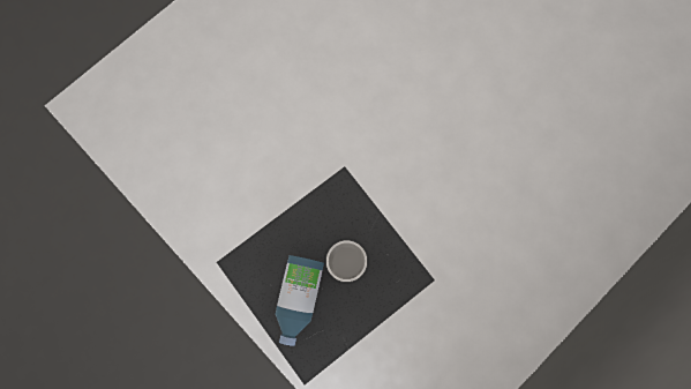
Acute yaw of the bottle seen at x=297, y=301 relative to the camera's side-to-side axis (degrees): 78
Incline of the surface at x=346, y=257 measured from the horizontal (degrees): 0
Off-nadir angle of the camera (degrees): 11
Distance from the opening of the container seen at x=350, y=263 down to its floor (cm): 6.0
